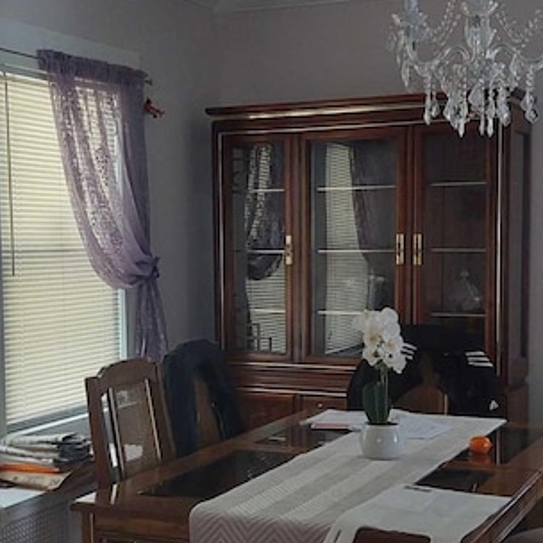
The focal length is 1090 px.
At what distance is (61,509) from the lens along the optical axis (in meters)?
3.72

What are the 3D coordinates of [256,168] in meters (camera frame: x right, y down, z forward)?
(-0.07, -0.47, 5.02)

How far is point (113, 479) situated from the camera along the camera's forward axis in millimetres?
2955

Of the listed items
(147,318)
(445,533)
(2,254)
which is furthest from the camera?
(147,318)

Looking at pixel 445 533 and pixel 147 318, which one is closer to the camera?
pixel 445 533

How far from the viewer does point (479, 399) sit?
14.2ft

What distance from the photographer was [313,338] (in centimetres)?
488

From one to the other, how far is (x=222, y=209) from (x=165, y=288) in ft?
1.46

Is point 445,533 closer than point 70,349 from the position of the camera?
Yes

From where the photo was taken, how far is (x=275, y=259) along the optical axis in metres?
5.00

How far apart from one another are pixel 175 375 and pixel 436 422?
87cm

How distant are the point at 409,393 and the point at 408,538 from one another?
74.1 inches

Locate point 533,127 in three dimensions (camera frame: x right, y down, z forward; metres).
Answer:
(1.15, -0.63, 4.83)

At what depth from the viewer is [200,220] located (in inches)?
209

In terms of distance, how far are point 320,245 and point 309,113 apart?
59 centimetres

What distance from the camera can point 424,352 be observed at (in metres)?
4.42

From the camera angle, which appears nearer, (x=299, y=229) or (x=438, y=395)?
(x=438, y=395)

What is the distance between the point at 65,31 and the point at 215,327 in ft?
5.18

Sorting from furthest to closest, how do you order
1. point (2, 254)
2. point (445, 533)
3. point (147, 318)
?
1. point (147, 318)
2. point (2, 254)
3. point (445, 533)

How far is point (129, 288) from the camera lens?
4.63m

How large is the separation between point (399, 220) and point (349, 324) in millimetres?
523

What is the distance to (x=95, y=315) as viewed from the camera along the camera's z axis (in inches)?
178

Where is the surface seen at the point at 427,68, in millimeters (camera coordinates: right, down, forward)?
(471, -608, 3315)
